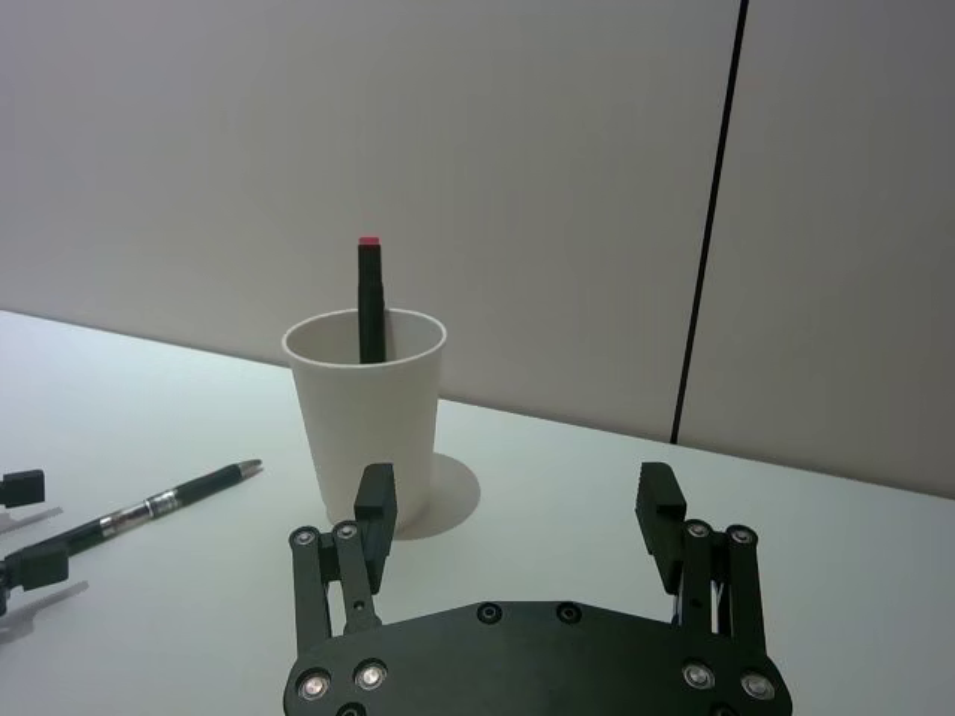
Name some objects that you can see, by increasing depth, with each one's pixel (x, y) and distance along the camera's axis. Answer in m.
white paper cup: [357, 415], 0.291 m
black pen: [97, 531], 0.325 m
black marker: [370, 285], 0.340 m

